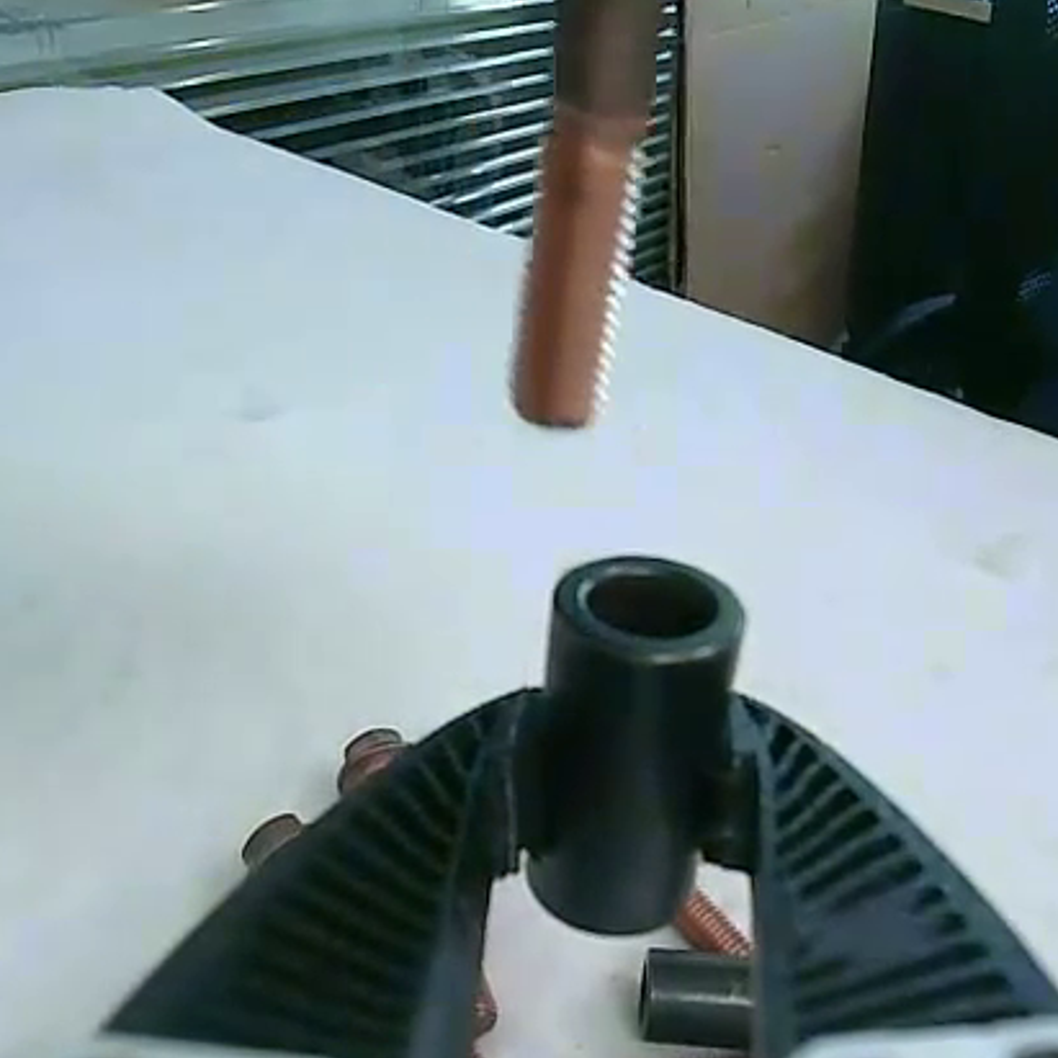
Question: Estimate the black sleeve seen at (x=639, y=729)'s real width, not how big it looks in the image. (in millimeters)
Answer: 20 millimeters.

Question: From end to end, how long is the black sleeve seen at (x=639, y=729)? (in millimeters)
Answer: 42 millimeters.

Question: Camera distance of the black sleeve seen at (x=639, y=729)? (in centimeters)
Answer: 11.6 centimeters.

